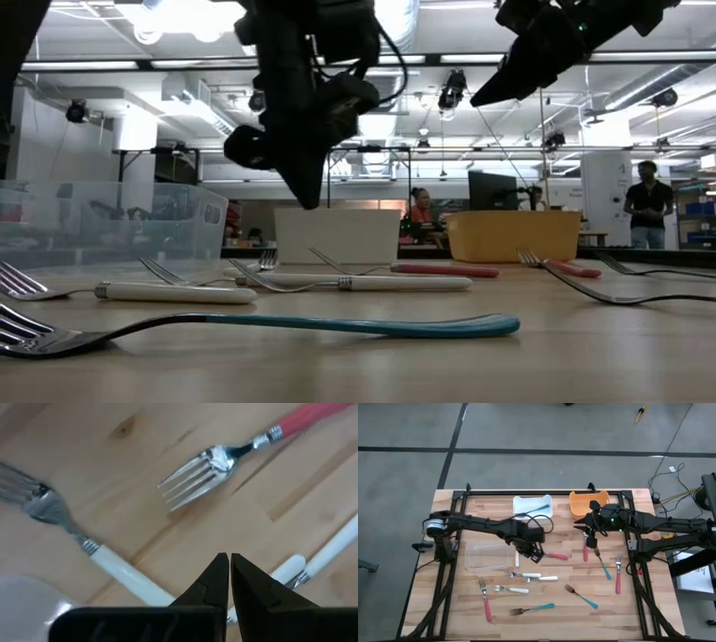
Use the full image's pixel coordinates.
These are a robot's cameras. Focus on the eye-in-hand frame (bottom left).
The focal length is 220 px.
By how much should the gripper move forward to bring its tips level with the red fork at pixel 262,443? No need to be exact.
Approx. 7 cm.
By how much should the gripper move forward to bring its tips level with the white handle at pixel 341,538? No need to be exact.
Approx. 8 cm.
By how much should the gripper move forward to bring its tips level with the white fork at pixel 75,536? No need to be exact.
Approx. 4 cm.
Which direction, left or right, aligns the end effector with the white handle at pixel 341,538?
The white handle at pixel 341,538? right.
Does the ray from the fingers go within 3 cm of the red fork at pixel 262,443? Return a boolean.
false
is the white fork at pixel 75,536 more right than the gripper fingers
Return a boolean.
false
